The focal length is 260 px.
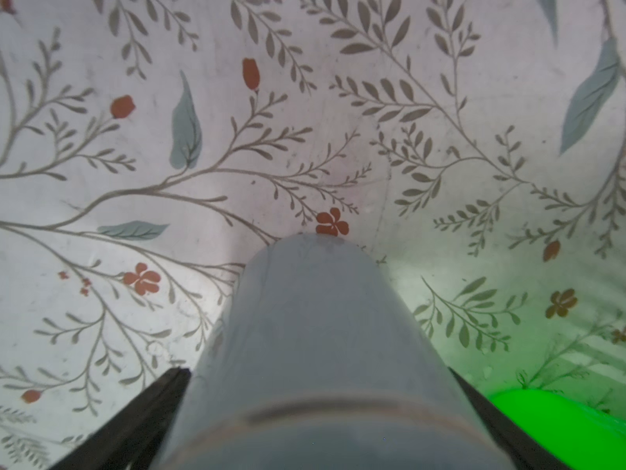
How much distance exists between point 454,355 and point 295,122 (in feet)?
0.437

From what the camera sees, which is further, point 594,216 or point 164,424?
point 594,216

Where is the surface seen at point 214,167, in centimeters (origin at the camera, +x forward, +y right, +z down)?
(10.8, -4.0, -2.6)

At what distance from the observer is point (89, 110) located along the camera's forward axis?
101 mm

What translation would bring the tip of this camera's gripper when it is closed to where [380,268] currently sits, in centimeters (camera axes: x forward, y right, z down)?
(2.5, 2.9, -3.5)

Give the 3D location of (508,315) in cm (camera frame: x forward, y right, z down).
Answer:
(13.1, 9.8, 3.8)

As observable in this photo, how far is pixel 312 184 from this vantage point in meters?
0.111

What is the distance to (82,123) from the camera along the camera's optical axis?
0.336ft

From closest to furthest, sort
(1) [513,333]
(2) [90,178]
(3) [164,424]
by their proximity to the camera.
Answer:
(3) [164,424] → (2) [90,178] → (1) [513,333]

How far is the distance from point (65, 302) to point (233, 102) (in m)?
0.118

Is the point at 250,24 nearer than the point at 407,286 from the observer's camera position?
Yes

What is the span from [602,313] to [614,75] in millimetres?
105

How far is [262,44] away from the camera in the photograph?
9.5 centimetres

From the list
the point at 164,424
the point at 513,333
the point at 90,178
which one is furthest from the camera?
the point at 513,333

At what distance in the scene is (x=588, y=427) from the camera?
4.64 inches

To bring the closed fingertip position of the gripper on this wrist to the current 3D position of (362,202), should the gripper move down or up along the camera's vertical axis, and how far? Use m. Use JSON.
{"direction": "up", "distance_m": 0.063}

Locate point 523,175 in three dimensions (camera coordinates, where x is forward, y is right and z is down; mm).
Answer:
(110, 90, -24)

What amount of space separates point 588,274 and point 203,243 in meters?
0.182

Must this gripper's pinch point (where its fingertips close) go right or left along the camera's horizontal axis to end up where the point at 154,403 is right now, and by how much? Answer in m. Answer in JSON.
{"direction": "left", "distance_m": 0.048}

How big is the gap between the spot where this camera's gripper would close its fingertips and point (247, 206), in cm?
7.0

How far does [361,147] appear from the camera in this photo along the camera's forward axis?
0.106 m

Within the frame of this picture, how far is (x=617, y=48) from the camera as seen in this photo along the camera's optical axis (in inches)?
3.77

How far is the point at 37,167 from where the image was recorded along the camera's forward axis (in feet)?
0.352

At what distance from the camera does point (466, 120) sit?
0.103 meters

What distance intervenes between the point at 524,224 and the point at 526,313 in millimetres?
45

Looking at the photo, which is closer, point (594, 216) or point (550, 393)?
point (594, 216)
